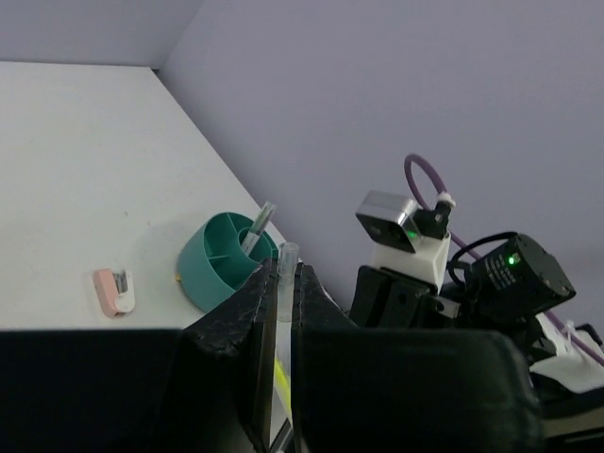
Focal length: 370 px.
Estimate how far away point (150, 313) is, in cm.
50.6
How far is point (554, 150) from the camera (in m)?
0.592
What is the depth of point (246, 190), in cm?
85.8
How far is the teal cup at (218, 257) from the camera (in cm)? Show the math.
Real size ≈ 12.2 cm
Opposite edges: (182, 289), (245, 235)
Apparent size = √((245 − 182)² + (289 − 235)²) = 83 px
Distance = focal length × real size ÷ apparent size = 370 × 12.2 ÷ 83 = 54.4 cm
